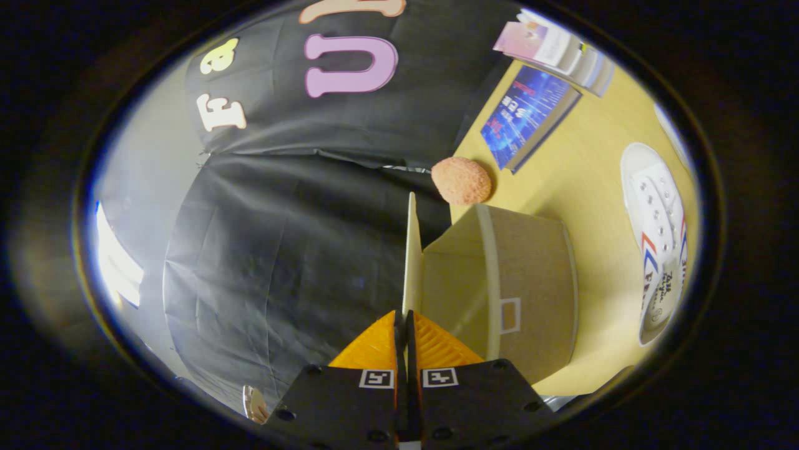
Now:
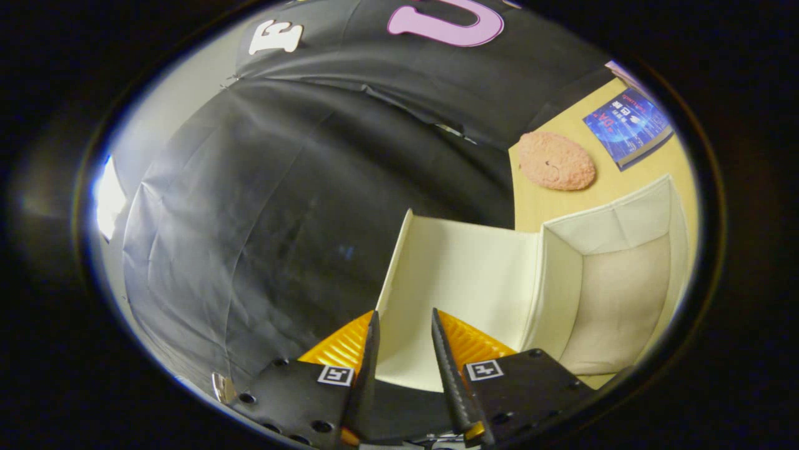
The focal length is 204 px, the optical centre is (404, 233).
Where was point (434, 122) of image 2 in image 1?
[379, 166]
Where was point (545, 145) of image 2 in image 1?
[445, 175]
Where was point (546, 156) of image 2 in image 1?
[447, 184]
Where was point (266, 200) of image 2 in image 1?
[274, 260]
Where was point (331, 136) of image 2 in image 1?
[304, 202]
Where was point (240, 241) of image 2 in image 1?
[264, 292]
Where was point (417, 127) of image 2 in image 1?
[365, 176]
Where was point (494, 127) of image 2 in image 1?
[428, 155]
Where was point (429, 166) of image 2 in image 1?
[381, 207]
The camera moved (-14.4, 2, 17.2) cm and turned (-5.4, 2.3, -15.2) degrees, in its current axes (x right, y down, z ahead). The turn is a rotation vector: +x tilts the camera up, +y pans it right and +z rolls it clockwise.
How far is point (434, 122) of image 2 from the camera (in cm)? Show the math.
Same point in image 1: (379, 166)
Lens distortion: too large to triangulate
Estimated depth ≈ 59.8 cm
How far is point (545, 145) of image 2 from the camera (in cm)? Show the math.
Same point in image 1: (445, 175)
Lens distortion: too large to triangulate
Estimated depth ≈ 29.3 cm
